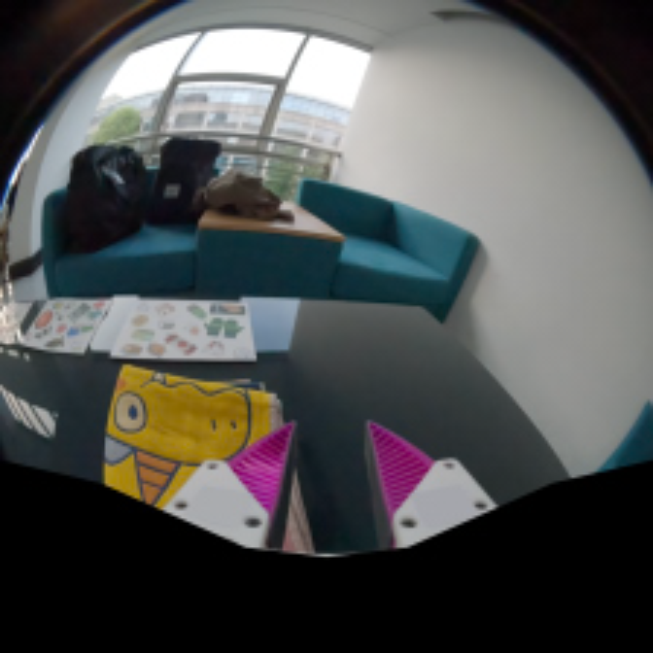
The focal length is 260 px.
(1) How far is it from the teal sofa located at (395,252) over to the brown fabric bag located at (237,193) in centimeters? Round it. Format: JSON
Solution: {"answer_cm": 87}
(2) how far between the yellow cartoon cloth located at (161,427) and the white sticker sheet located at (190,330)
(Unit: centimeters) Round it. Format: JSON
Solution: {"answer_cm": 18}
